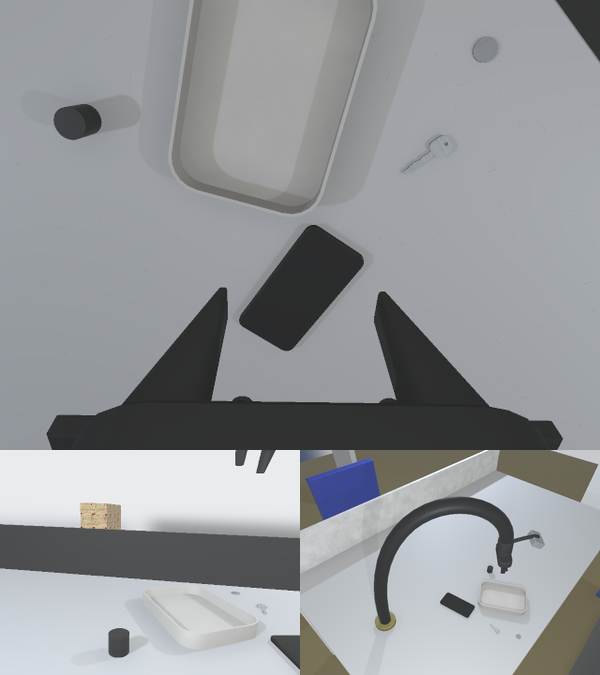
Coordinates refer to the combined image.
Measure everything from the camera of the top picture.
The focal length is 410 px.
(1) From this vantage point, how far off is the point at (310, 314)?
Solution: 48 centimeters.
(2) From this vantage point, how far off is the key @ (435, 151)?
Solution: 41 centimeters.
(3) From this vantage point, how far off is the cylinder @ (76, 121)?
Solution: 39 centimeters.
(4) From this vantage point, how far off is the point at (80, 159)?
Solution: 44 centimeters.
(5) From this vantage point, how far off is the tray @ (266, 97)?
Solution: 40 centimeters.
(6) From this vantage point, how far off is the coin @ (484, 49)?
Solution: 37 centimeters.
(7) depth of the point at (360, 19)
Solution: 37 centimeters.
